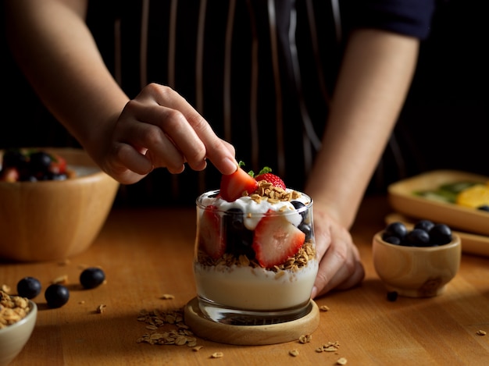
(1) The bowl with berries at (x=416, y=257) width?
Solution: 71 millimetres
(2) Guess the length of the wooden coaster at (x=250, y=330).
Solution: 94 millimetres
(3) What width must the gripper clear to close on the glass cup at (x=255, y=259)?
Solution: 88 millimetres
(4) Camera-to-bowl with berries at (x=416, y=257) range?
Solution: 889 millimetres
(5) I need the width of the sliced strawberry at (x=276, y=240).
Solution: 34 millimetres
